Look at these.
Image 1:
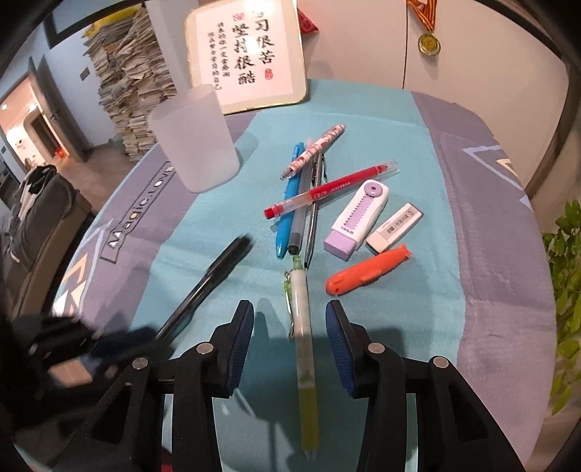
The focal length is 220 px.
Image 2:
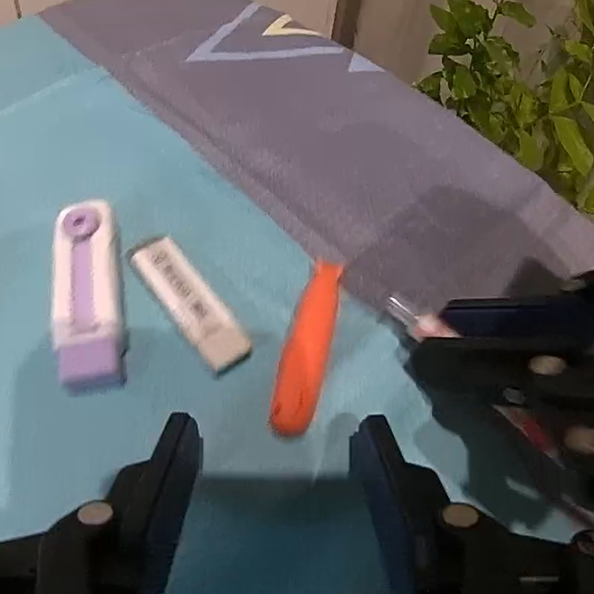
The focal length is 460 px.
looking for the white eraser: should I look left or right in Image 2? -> Left
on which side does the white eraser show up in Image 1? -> Right
